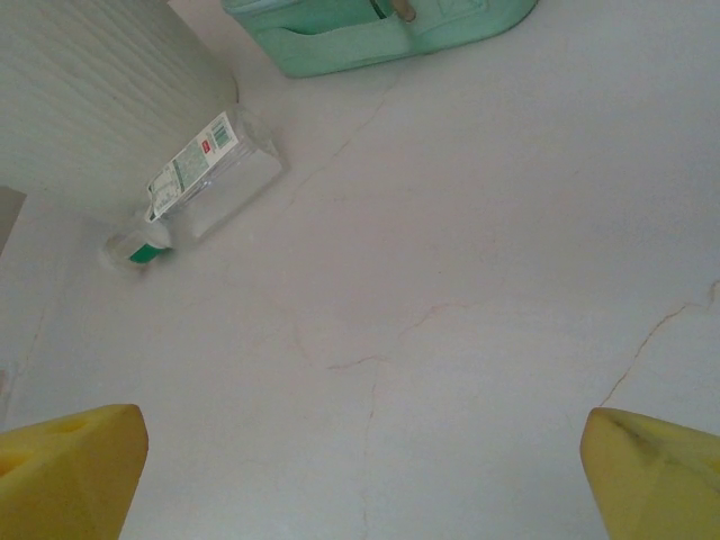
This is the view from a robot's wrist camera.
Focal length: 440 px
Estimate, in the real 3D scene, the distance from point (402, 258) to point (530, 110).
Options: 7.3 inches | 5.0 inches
5.0 inches
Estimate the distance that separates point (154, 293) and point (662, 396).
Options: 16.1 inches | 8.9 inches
16.1 inches
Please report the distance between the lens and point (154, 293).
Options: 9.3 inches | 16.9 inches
16.9 inches
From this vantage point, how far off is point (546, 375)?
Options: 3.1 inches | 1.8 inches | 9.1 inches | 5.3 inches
9.1 inches
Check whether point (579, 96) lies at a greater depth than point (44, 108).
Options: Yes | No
No
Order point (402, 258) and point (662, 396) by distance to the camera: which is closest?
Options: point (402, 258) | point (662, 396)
point (662, 396)
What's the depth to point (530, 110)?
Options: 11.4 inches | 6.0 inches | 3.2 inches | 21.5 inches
11.4 inches
